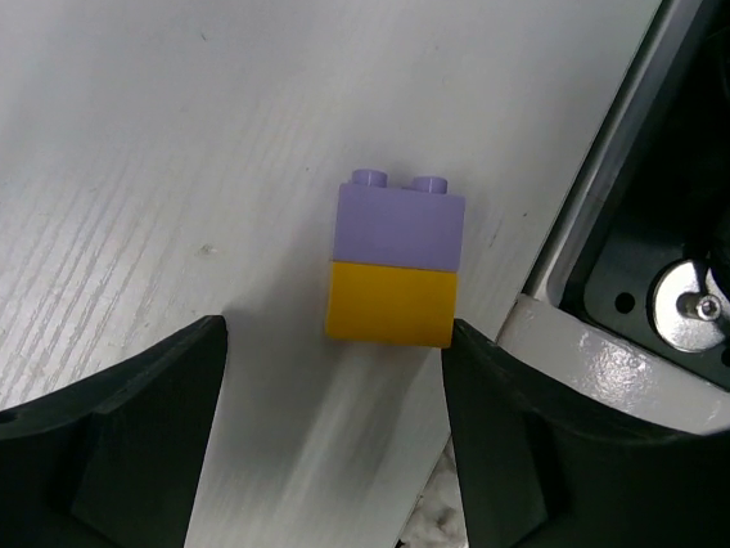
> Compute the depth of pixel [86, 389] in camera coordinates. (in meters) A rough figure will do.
0.09 meters
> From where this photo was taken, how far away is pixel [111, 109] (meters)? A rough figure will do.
0.14 meters
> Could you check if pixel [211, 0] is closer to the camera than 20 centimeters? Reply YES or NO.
YES
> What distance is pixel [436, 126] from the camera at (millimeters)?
154 millimeters
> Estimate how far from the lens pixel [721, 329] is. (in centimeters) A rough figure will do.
16 centimeters
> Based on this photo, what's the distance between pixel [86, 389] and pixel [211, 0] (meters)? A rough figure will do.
0.12 meters
